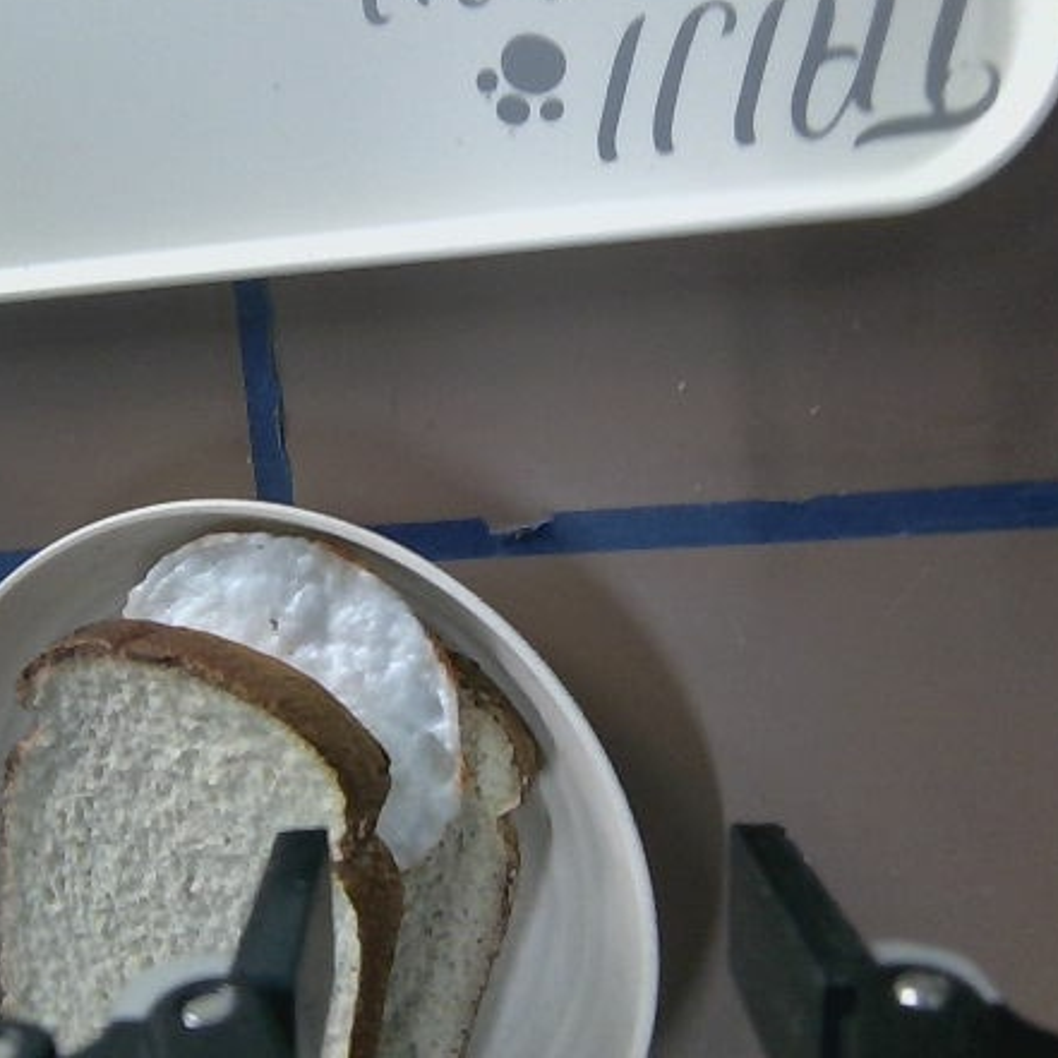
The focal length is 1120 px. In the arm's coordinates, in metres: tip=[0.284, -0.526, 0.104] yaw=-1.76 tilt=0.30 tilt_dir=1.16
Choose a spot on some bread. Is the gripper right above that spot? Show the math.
Bread: pixel (181, 747)
Going straight down, the gripper lands at: (628, 706)
Gap right in the image ≈ -0.090 m
Gap up in the image ≈ -0.002 m
Image right, in the arm's axes = (cos(yaw), sin(yaw)) = (cos(-1.76), sin(-1.76)) = (-0.188, -0.982)
Image up, in the arm's axes = (-sin(yaw), cos(yaw)) = (0.982, -0.188)
Move = gap right × image right + gap up × image up = -0.090 × (-0.188, -0.982) + (-0.002) × (0.982, -0.188) = (0.015, 0.089) m
New position = tip + move = (0.284, -0.526) + (0.015, 0.089) = (0.299, -0.437) m
Length of the move = √(0.015² + 0.089²) = 0.090 m
Lined up (within 0.02 m)? 0.090 ≥ 0.02, so no
